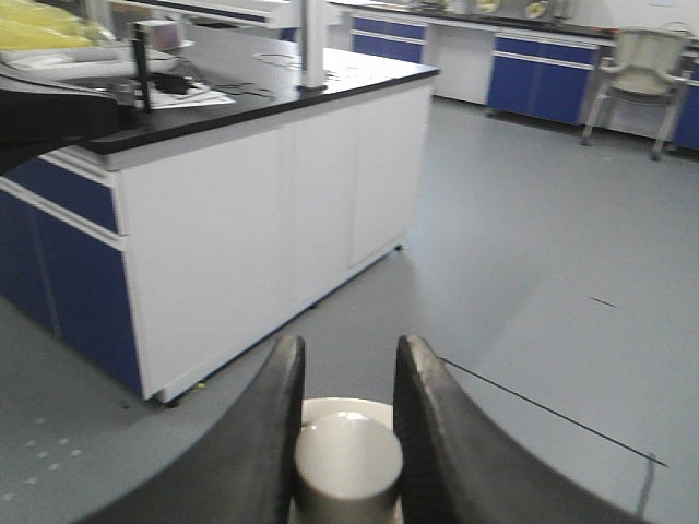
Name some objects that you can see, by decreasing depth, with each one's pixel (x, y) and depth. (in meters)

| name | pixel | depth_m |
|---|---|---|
| black cable | [240, 88] | 1.531 |
| yellow plastic bag | [13, 35] | 1.447 |
| blue cabinet | [61, 265] | 1.422 |
| white lab bench | [162, 251] | 1.290 |

